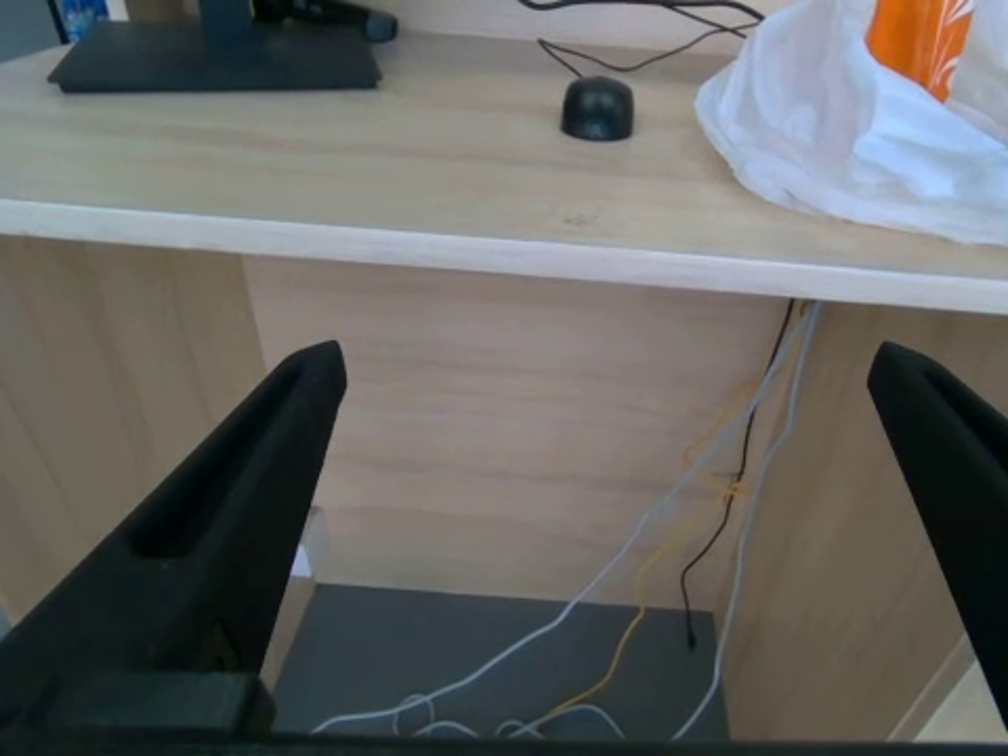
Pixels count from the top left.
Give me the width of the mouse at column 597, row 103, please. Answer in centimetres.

5 cm.

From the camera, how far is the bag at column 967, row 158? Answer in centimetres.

30 cm.

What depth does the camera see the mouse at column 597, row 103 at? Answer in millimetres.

461 mm.

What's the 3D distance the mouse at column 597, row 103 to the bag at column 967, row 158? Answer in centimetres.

24 cm.

